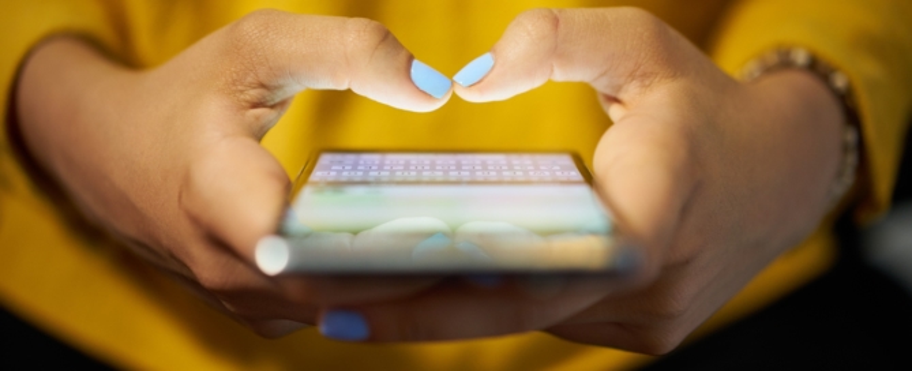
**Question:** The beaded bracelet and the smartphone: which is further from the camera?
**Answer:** The beaded bracelet.

